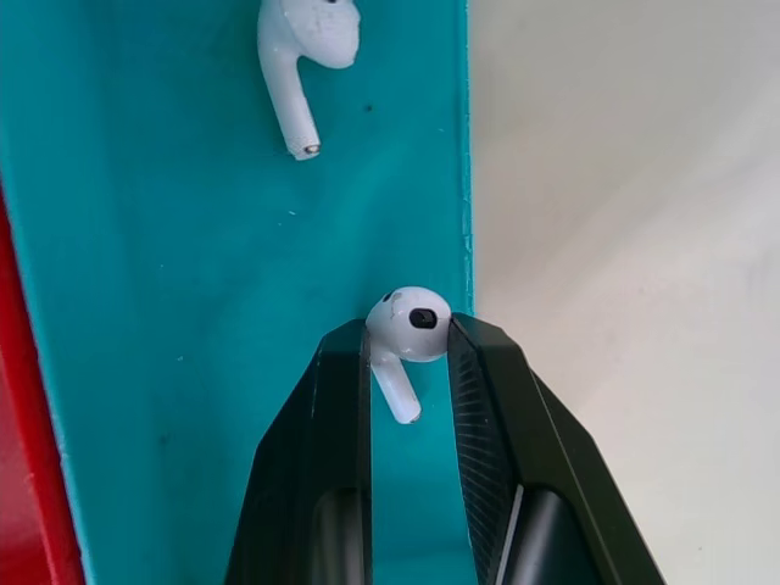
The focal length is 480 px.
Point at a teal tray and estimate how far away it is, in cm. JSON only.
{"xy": [190, 258], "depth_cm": 10.6}
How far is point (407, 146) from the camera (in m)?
0.108
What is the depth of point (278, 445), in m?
0.066
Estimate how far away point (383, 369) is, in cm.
10.2
